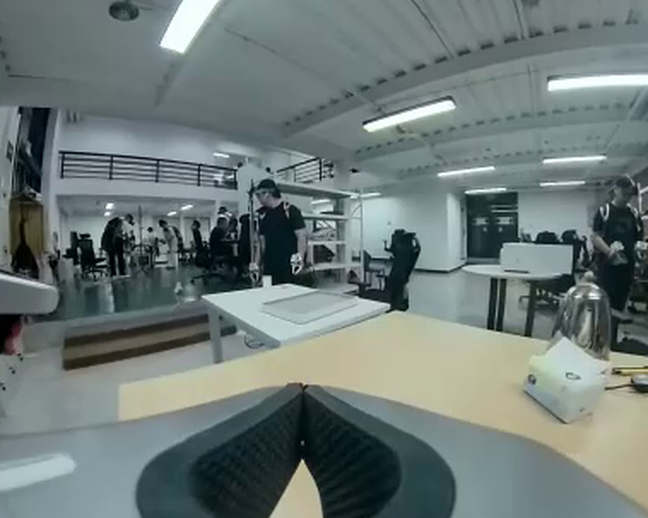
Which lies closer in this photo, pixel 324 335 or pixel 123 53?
pixel 324 335

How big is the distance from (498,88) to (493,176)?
2.72m

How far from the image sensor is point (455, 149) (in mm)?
4584

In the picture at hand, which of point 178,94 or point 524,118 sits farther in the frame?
point 524,118

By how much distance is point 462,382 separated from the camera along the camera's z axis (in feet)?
1.65

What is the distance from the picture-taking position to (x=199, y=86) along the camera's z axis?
2445mm

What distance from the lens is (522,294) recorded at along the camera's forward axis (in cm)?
397.2

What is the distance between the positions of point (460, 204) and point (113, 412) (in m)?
6.42

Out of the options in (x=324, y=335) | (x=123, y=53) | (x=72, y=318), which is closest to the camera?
(x=324, y=335)

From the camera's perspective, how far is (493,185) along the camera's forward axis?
4.81 metres

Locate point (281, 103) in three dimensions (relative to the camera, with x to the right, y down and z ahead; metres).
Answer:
(-0.540, -2.048, 3.075)

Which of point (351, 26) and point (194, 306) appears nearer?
point (351, 26)

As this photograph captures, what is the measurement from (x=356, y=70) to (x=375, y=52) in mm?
354

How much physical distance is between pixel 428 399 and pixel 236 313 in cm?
82.0

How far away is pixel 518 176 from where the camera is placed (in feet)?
14.88

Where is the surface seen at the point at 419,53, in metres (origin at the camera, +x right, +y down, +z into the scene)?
(0.963, -1.996, 2.082)

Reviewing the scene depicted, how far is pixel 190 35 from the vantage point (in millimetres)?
1292

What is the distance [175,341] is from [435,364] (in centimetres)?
246.9

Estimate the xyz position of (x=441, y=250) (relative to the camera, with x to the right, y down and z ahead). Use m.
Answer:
(2.519, -0.181, 5.312)

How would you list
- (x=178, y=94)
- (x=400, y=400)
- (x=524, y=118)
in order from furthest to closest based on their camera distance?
(x=524, y=118) → (x=178, y=94) → (x=400, y=400)

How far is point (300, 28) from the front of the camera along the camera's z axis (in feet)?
5.77

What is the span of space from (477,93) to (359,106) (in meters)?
1.52

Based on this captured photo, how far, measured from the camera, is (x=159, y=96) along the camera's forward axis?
7.813 feet
